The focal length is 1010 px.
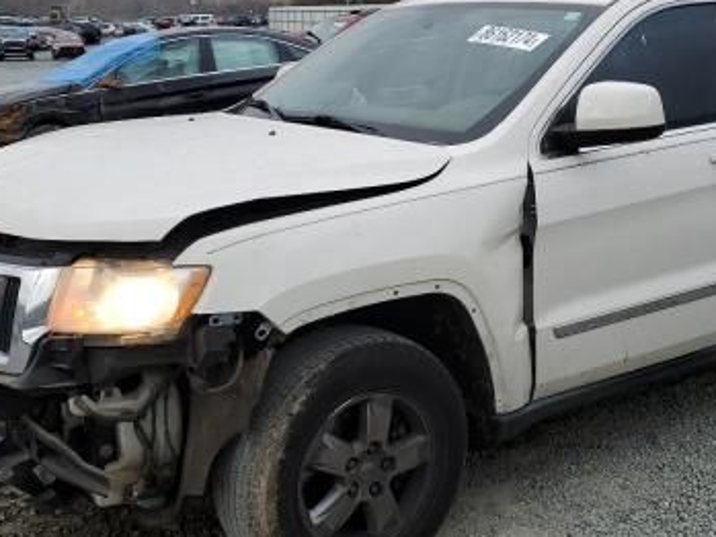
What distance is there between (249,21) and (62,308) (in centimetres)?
6548

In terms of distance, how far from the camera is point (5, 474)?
3.00 meters

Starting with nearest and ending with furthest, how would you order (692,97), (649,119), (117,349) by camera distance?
(117,349), (649,119), (692,97)

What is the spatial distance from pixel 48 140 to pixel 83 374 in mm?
1292

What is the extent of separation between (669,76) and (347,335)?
165 centimetres

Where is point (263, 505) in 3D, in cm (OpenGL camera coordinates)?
(-26, -66, -280)

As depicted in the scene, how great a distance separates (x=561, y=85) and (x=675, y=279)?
877 millimetres

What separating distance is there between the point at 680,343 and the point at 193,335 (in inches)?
77.9

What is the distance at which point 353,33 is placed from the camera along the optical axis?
4448 millimetres

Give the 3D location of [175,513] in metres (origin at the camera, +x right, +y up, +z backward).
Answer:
(-0.52, -0.71, -2.92)

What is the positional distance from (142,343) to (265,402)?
0.39 meters

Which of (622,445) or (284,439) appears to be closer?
(284,439)

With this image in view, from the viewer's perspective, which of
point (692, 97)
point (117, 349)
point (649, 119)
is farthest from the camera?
point (692, 97)

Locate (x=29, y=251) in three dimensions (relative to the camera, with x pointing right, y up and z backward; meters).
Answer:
(-0.92, 0.05, -2.91)

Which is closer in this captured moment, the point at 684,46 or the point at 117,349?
the point at 117,349

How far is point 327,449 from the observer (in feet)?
9.58

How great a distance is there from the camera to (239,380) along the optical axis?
9.02 feet

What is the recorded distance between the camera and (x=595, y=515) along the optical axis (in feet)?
11.6

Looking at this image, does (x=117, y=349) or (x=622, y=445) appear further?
(x=622, y=445)

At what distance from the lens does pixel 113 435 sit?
9.07 ft

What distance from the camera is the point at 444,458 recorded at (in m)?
3.15

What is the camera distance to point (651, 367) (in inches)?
146

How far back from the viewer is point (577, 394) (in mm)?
3497
